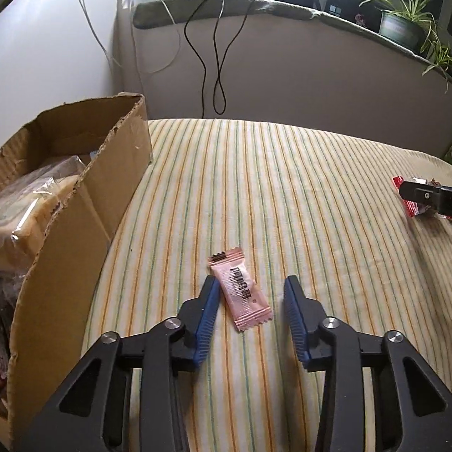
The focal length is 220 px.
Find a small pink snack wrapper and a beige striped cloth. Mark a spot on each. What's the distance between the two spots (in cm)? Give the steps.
Small pink snack wrapper: at (247, 303), depth ≈ 12.1 cm
Beige striped cloth: at (310, 204), depth ≈ 17.7 cm
Difference in the image plane ≈ 8.0 cm
Depth difference = 17.7 - 12.1 = 5.6 cm
Straight-line distance = √(difference in the image plane² + depth difference²) = √(8.0² + 5.6²) = 9.8 cm
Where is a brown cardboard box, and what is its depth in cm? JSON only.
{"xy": [80, 219], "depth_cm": 8.7}
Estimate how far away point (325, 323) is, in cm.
7.7
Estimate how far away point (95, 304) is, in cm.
10.5
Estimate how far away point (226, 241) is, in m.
0.15
